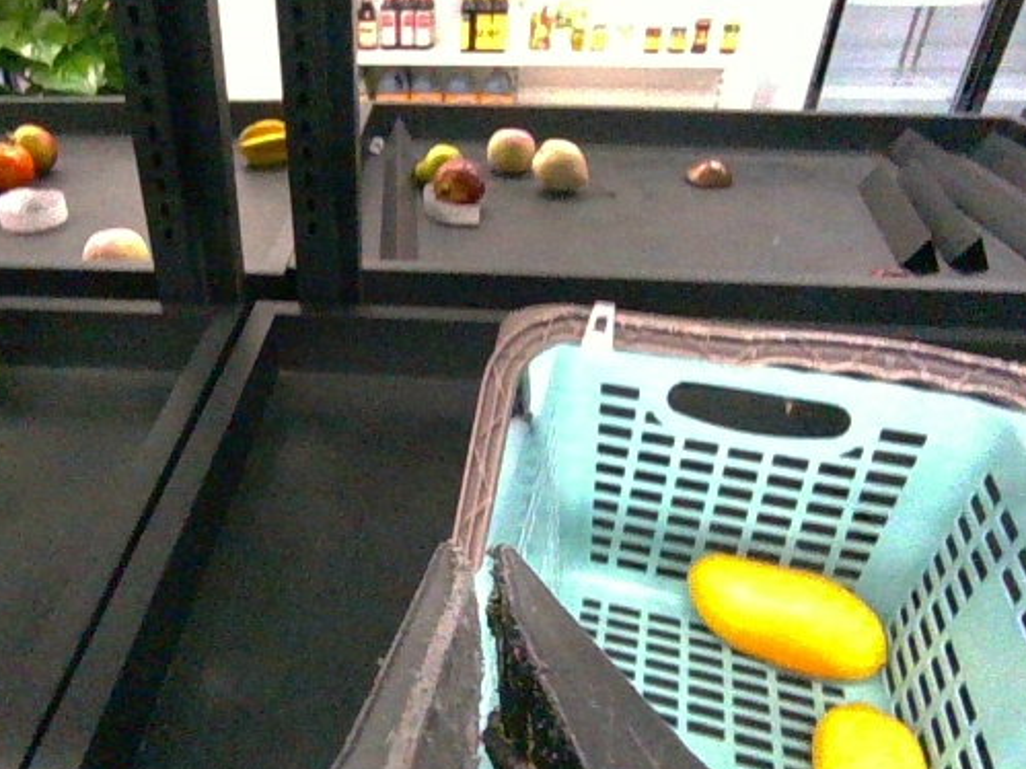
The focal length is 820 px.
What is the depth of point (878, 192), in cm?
130.3
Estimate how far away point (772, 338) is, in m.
0.34
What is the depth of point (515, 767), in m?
0.08
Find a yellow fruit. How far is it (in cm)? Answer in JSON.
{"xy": [794, 619], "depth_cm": 51.1}
